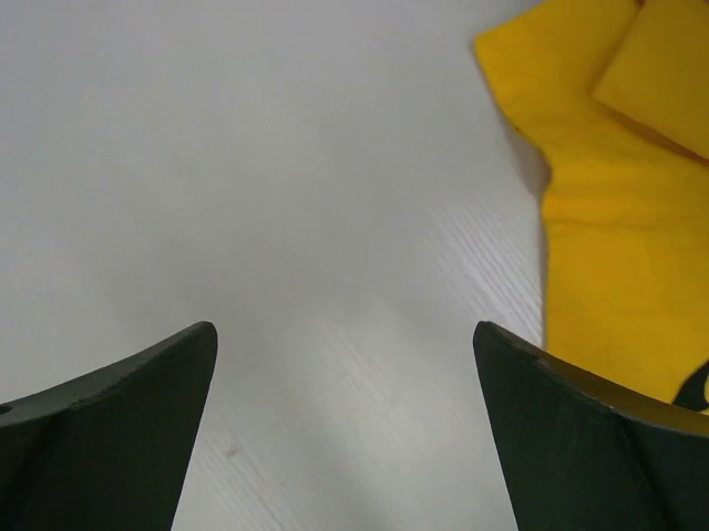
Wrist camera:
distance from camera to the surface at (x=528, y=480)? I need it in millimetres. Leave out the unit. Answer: 105
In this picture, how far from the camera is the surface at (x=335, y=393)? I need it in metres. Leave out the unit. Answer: 0.319
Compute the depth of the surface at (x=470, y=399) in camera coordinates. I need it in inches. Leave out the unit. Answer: 12.2
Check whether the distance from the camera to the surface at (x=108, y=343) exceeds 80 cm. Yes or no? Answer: No
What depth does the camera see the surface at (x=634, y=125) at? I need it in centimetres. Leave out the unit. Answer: 28.6
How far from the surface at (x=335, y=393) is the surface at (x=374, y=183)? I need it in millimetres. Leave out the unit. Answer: 156
